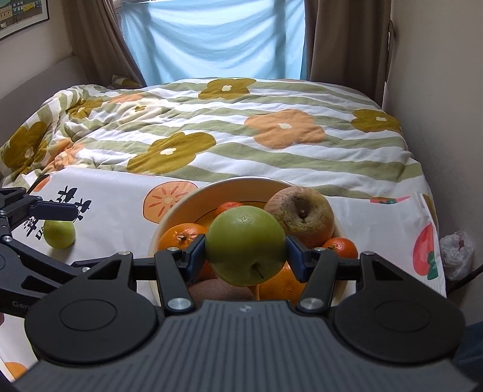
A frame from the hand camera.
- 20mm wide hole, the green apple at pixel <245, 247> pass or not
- no
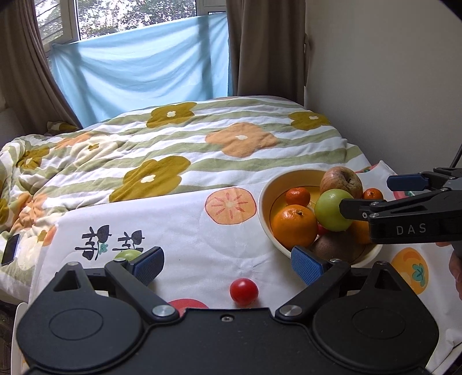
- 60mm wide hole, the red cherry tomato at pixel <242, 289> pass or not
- yes
